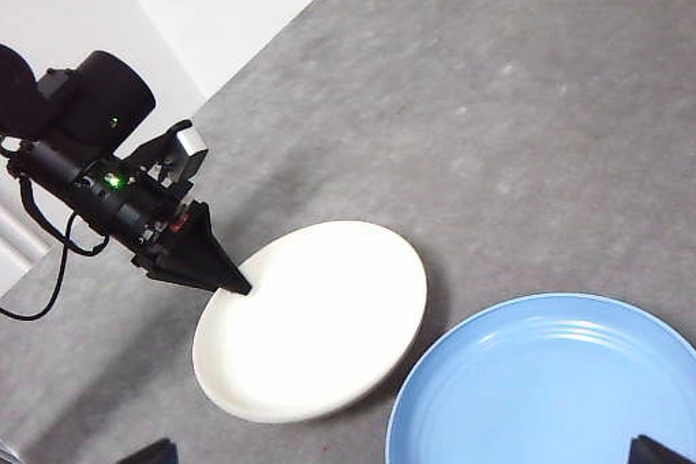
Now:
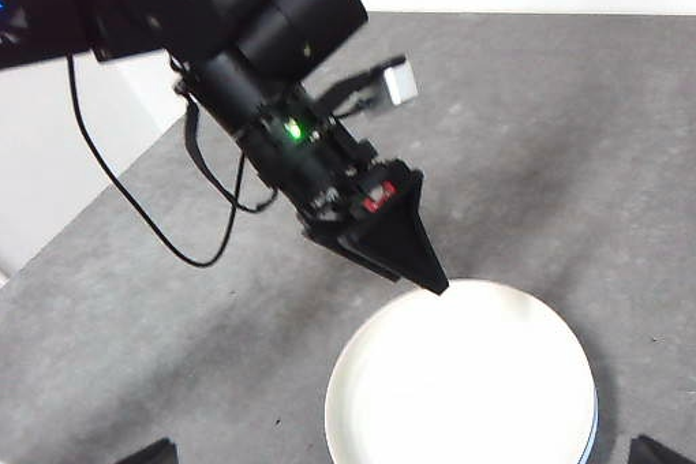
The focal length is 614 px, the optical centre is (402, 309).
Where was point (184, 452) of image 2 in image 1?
[192, 449]
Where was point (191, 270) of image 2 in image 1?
hidden
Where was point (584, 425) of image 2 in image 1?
hidden
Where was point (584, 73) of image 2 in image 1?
[659, 23]
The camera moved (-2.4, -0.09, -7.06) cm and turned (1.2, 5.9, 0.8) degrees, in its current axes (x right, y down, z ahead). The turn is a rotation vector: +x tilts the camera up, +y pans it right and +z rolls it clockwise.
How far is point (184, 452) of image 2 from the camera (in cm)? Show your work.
In image 1: (192, 449)
Lens distortion: small
Corrected for the turn = (192, 449) rotated by (-1.2, -5.9, -0.8) degrees = (119, 472)
Parallax in x = 119 − 184 = -65 px
Pixels from centre = 119 − 402 = -283 px
Depth = (focal length × move right − pixels from centre × move ahead) / parallax = (614 × (-2.4) − (-283) × (-7.06)) / (-65) = (-1473.6 − 1997.98) / (-65) = -3471.58 / (-65) = 53.4 cm
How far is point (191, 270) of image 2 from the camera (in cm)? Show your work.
In image 1: hidden, so can't triangulate
Depth by eye ≈ 68.1 cm
